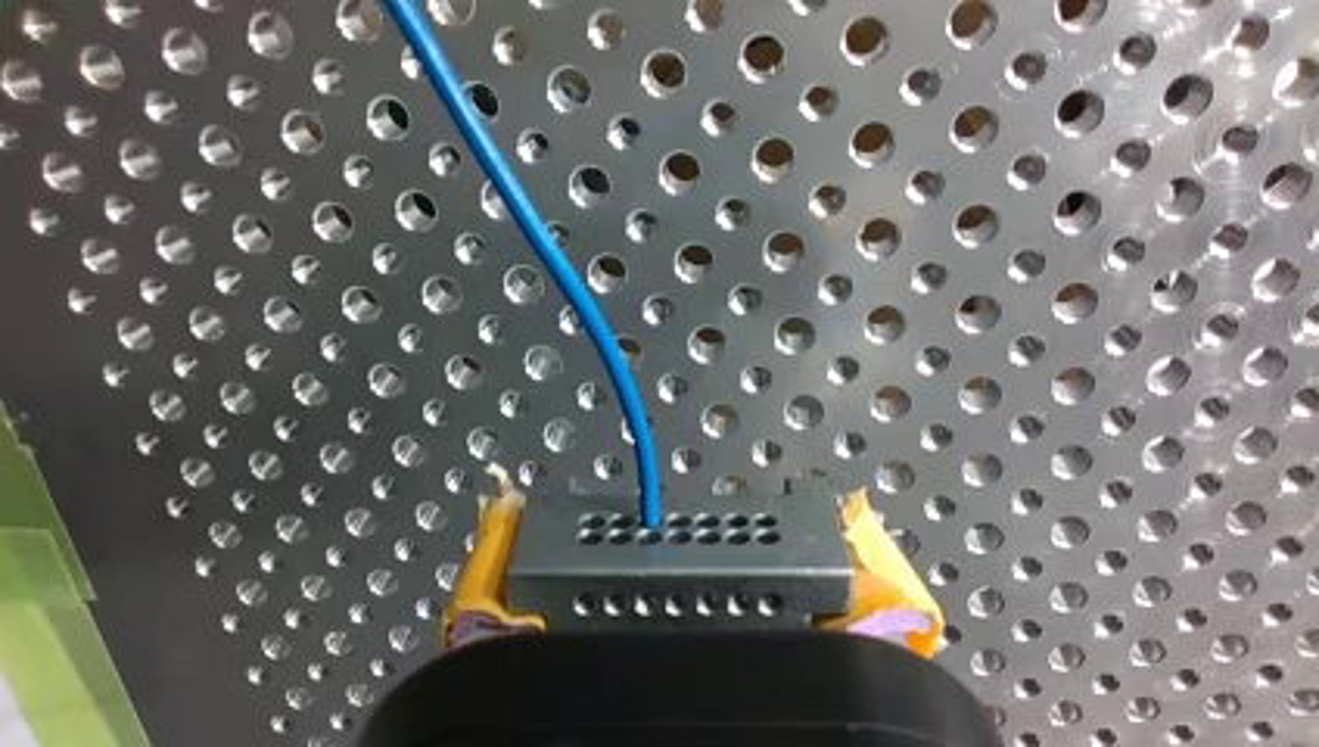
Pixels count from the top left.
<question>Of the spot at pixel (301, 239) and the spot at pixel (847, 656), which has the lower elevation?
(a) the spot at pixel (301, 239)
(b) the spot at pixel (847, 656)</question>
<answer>(a)</answer>
